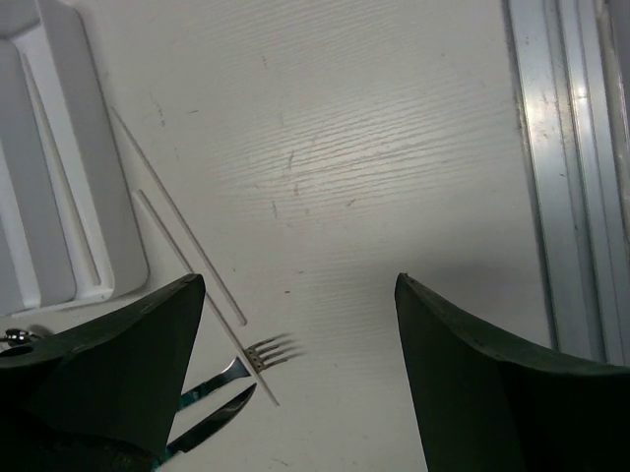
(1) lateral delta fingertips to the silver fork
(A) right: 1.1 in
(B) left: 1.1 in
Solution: (B)
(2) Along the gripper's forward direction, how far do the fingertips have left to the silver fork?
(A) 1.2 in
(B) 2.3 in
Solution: (B)
